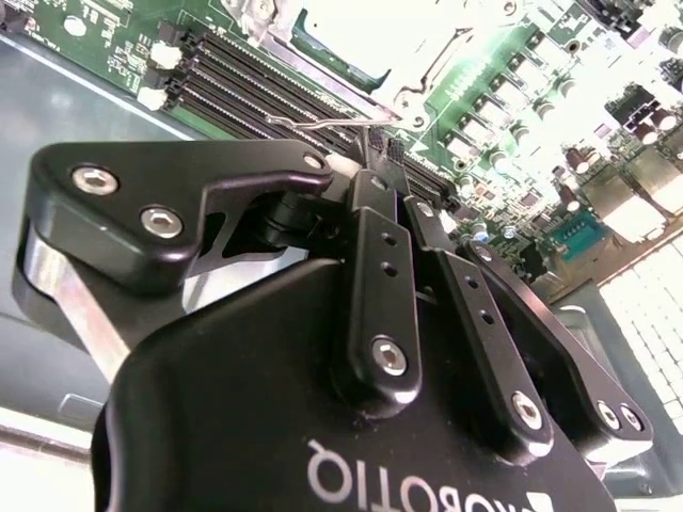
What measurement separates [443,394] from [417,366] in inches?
0.48

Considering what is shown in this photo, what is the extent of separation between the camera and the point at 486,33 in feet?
0.55

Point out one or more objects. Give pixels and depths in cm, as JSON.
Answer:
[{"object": "motherboard", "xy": [502, 96], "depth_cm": 17.9}]

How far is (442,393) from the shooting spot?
81 mm

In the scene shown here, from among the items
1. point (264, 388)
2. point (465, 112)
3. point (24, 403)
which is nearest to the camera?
point (264, 388)

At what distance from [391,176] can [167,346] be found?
0.10 m

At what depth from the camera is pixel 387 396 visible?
0.217 feet

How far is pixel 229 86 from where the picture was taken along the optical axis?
18.7 centimetres

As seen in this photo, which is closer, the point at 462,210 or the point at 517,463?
the point at 517,463

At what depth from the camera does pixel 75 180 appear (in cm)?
7.3

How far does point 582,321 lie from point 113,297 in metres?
0.20

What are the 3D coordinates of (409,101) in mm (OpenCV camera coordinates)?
(30, -66, 183)

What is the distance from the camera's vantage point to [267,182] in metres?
0.11

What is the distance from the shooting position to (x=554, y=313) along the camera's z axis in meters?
0.22

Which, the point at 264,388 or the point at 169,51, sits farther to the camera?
the point at 169,51

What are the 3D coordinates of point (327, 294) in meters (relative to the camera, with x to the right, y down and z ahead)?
(-0.002, 0.008, 0.088)

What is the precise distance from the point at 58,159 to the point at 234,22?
0.12 meters

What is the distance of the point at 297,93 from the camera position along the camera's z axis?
7.41 inches
